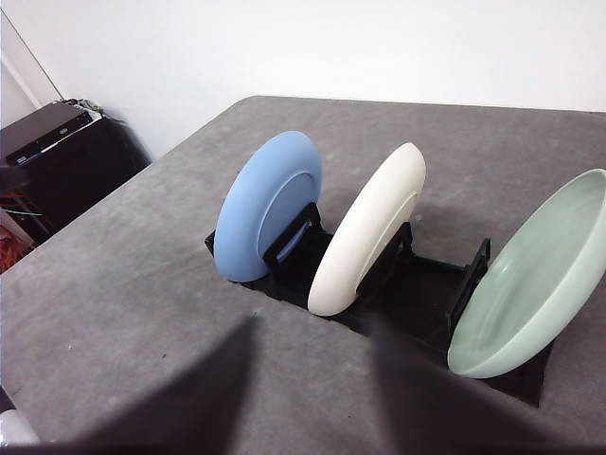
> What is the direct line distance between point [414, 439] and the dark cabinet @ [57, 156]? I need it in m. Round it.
1.81 m.
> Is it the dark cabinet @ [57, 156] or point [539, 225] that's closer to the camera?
Point [539, 225].
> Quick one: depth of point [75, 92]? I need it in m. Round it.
1.79 m.
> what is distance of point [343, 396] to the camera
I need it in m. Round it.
0.42 m.
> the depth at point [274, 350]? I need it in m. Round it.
0.49 m.
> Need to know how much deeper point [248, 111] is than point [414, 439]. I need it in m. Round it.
0.95 m.
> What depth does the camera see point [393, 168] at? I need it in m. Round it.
0.36 m.
